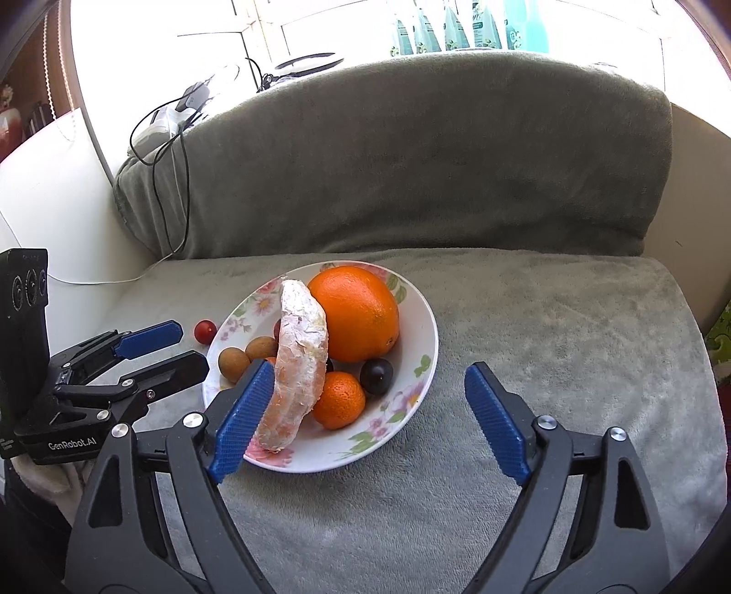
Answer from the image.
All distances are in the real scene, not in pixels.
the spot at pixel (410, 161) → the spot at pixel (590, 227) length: 20.7cm
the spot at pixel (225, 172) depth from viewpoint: 29.7cm
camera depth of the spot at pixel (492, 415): 7.9cm
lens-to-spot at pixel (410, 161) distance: 24.9cm
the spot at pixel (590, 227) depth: 22.7cm
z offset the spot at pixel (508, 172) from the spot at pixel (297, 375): 8.9cm
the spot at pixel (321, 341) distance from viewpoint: 15.1cm
